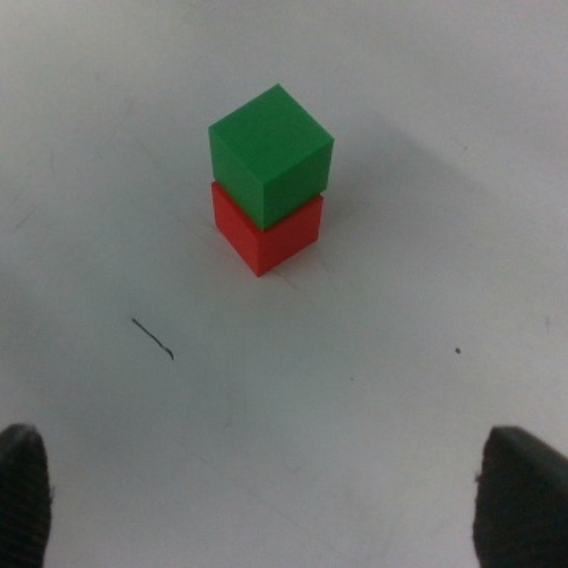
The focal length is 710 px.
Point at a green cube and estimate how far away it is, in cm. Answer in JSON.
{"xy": [273, 147], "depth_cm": 38.3}
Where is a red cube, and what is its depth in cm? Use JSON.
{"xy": [265, 246], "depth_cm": 43.6}
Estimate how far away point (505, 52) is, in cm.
54.3
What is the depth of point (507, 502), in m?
0.107
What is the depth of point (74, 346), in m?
0.447
